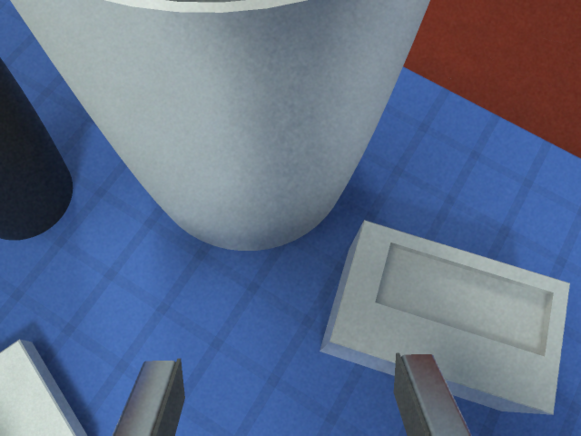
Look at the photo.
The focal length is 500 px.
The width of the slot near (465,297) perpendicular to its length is 3.0 centimeters.
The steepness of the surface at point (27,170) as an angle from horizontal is 85 deg.
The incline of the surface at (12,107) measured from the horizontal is 87 deg.
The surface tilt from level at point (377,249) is 0 deg.
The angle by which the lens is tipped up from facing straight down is 20 deg.
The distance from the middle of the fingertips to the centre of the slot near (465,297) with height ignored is 8.9 centimeters.
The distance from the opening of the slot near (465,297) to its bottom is 0.5 centimeters.
